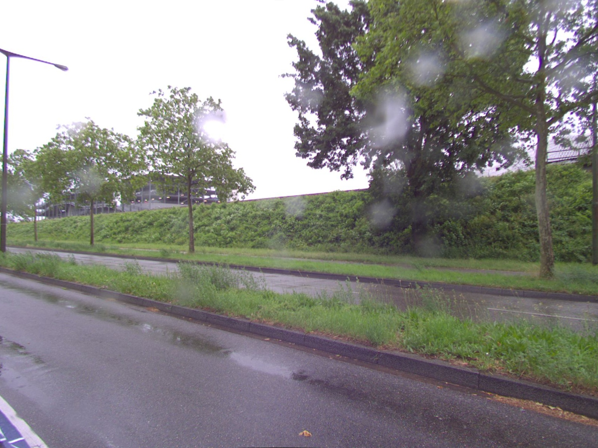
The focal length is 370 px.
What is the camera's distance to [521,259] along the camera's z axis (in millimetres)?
20561

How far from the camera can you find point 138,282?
8.36 m

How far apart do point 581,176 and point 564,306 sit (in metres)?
20.0

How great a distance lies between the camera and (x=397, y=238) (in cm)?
2747

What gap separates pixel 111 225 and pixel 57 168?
104ft

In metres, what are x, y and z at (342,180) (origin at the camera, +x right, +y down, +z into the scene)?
(2.73, -2.72, 23.91)

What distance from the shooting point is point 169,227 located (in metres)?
49.6

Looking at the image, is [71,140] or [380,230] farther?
[71,140]

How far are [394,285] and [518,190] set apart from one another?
18316 millimetres

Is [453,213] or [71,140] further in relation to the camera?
[71,140]

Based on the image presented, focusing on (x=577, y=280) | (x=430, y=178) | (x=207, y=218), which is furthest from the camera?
(x=207, y=218)

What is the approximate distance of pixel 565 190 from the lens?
24.7 metres

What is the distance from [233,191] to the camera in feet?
83.6

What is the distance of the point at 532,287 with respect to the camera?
1038 centimetres

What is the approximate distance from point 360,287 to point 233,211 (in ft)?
111

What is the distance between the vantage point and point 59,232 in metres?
74.9

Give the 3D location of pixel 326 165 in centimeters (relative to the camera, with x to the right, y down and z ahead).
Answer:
(192, -397, 2622)

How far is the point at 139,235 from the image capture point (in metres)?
52.4

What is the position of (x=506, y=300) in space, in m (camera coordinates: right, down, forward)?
(5.72, 2.05, 10.60)

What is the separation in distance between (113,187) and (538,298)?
28.7m

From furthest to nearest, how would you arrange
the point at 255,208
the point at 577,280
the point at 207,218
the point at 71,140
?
the point at 207,218 > the point at 255,208 > the point at 71,140 > the point at 577,280

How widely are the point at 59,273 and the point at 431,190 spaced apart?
1655cm

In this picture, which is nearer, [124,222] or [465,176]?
[465,176]
